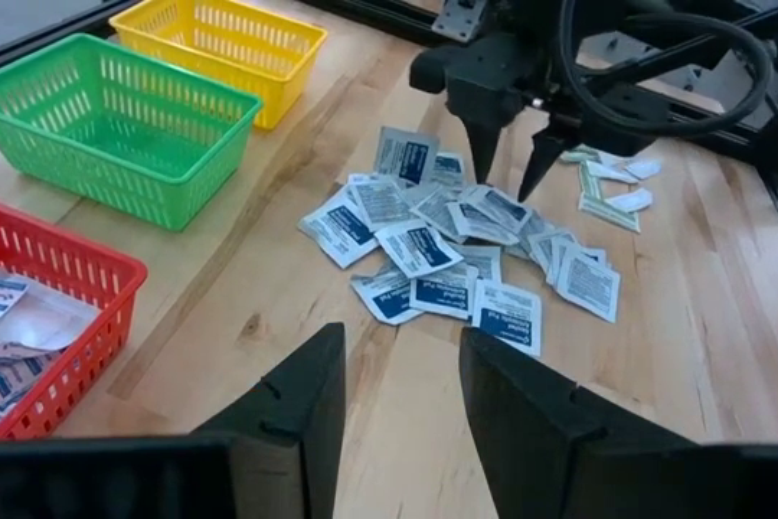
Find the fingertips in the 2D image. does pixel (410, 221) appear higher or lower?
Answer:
higher
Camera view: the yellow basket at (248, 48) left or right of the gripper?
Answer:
left
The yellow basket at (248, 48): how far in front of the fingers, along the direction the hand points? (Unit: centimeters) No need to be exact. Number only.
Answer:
41
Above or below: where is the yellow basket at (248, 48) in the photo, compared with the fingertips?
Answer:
above
